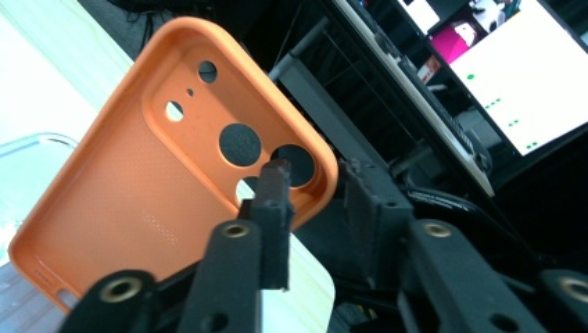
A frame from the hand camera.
<question>Please verify whether the lens is less than 30 inches from the lit monitor at (527, 77).</question>
<answer>no</answer>
<question>What's the straight distance from pixel (456, 140) over to the lit monitor at (527, 77)? I need it in inches. Leave out the unit.</question>
<answer>15.0</answer>
<question>What's the difference between how far pixel (297, 74) is and how far pixel (534, 120) is from the camera? I need it in inches. Leave out the unit.</question>
<answer>14.3</answer>
<question>At what distance from the camera does the case at (139, 193) appear? I need it in inches. Leave out the unit.</question>
<answer>4.0</answer>
<question>Am I right that pixel (466, 72) is closer to the camera than pixel (569, 189), or not?</question>
<answer>no</answer>
<question>If I'm looking through this camera, how far away is pixel (99, 235)? I need it in inches. Leave out the unit.</question>
<answer>5.1</answer>
<question>More than 64 inches between the camera and pixel (456, 140)?</question>
<answer>no</answer>
<question>What depth does the camera see pixel (122, 18) at? I need it in inches. Leave out the unit.</question>
<answer>52.9</answer>
